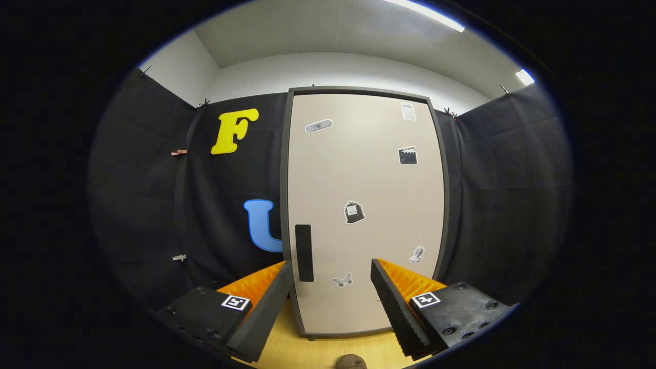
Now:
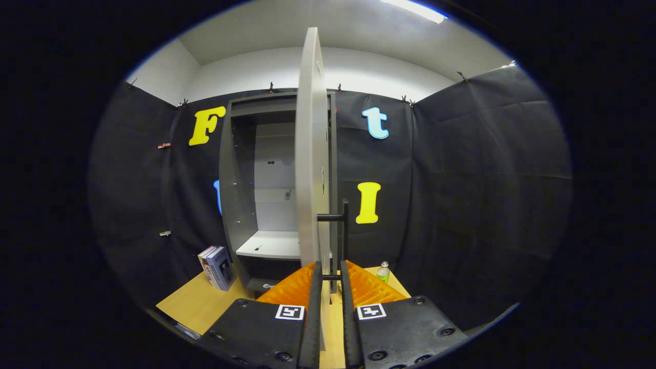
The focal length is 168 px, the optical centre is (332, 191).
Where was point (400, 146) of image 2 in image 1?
[449, 161]
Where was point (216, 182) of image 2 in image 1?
[248, 200]
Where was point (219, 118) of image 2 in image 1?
[251, 122]
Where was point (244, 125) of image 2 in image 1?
hidden
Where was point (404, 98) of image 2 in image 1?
[447, 111]
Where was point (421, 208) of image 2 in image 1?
[471, 226]
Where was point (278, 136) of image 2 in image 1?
hidden
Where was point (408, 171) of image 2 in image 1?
[459, 188]
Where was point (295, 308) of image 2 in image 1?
on the gripper
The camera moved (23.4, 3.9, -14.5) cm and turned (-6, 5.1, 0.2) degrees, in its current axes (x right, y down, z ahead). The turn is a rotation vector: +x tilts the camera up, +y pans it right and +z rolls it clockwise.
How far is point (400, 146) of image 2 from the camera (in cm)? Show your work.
Match in image 1: (449, 161)
Lens distortion: too large to triangulate
Depth by eye ~ 111.0 cm
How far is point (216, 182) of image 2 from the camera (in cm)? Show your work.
Match in image 1: (248, 200)
Lens distortion: too large to triangulate
Depth by eye ~ 87.1 cm
